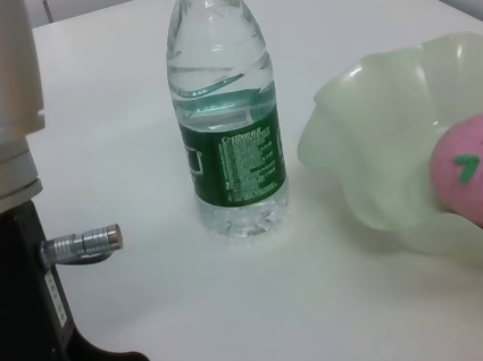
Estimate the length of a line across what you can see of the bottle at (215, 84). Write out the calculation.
Real span ≈ 5.8 cm
Endpoints: (169, 92), (272, 75)
Span in the image = √((272 − 169)² + (92 − 75)²) = 104 px
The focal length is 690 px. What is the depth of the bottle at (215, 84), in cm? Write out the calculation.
Distance = focal length × real span / span in the image = 690 × 5.8 / 104 = 38.5 cm
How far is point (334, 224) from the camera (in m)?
0.428
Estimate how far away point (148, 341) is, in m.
0.374
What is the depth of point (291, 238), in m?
0.423
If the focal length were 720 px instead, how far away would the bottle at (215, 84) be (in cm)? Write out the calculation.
Distance = focal length × real span / span in the image = 720 × 5.8 / 104 = 40.2 cm
